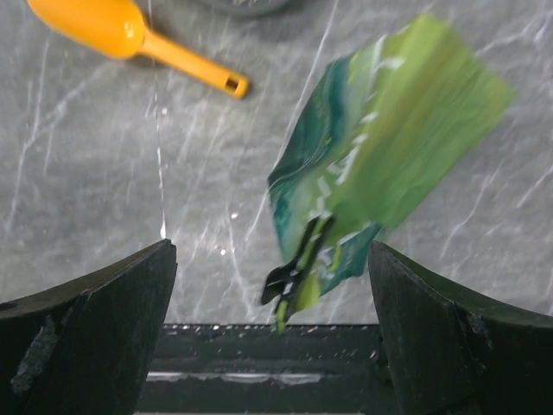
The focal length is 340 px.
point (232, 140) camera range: 38.6 centimeters
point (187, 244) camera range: 40.4 centimeters
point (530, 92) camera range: 36.5 centimeters
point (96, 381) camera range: 8.7 centimeters
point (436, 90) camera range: 20.2 centimeters
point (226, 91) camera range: 35.9 centimeters
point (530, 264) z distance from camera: 38.9 centimeters
